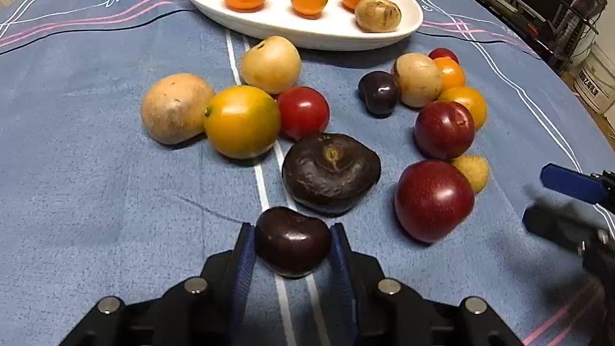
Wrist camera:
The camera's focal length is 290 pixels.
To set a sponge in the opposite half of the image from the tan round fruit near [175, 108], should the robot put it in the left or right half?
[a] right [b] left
[a] right
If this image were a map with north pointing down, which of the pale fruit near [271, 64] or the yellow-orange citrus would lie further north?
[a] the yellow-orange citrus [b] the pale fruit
[a] the yellow-orange citrus
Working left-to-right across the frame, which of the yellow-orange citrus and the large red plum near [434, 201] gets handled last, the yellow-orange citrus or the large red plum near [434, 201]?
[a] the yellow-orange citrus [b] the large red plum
[b] the large red plum
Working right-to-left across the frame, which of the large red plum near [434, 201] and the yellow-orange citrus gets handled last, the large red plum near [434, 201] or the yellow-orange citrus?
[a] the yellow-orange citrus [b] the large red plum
[a] the yellow-orange citrus
